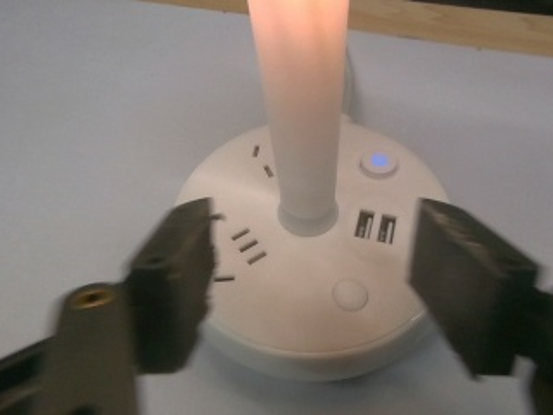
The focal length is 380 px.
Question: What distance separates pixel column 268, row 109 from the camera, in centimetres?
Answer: The depth is 10.8 centimetres.

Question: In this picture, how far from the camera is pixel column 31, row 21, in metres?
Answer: It's about 0.332 metres away.

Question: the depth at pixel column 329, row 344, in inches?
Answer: Roughly 4.8 inches from the viewpoint.

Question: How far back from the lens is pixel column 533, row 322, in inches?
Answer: About 2.6 inches from the camera.

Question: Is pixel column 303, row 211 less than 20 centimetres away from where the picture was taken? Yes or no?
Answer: yes

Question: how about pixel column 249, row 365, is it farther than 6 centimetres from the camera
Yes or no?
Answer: yes

